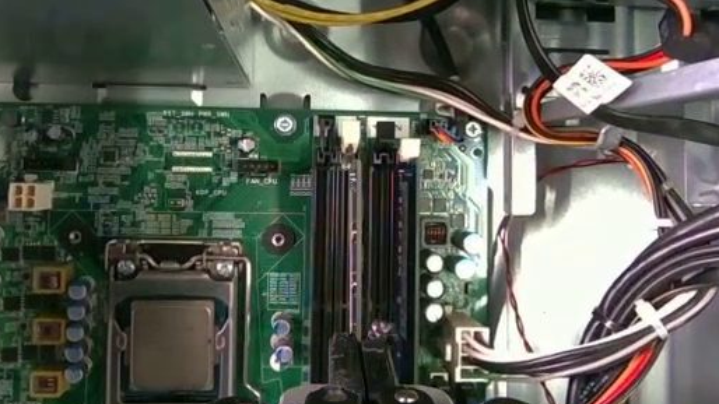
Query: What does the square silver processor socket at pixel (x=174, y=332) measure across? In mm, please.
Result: 29 mm
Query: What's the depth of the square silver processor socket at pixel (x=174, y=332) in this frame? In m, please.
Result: 0.20 m
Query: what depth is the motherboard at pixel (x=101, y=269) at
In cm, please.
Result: 20 cm
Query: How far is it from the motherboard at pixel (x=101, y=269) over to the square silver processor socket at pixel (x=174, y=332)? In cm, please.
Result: 4 cm
